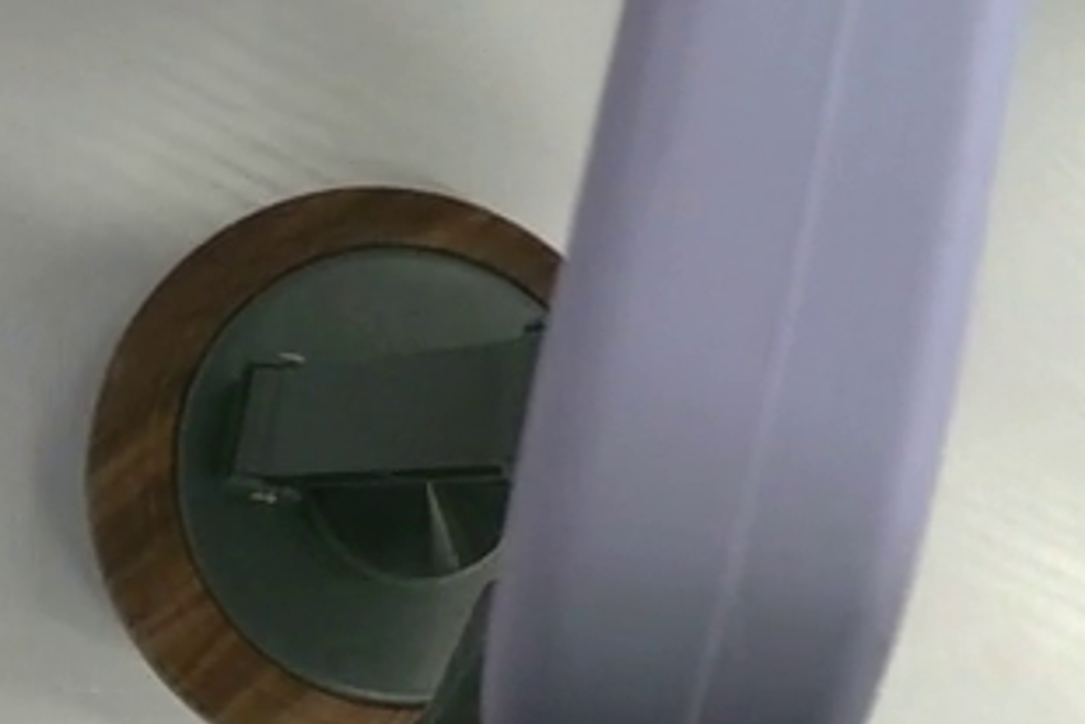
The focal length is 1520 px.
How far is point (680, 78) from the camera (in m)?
0.07
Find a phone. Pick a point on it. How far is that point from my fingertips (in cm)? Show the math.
Where the fingertips would meet: pixel (627, 607), depth ≈ 14.9 cm
Phone: pixel (785, 204), depth ≈ 6.5 cm
Forward = object depth - fingertip depth = 6.5 - 14.9 = -8.4 cm
Right of the fingertips ≈ 0.8 cm
Down from the fingertips ≈ -2.8 cm
Straight-line distance = √(forward² + right² + down²) = √((-8.4)² + 0.8² + (-2.8)²) = 8.9 cm
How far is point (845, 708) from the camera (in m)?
0.07
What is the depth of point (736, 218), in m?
0.07
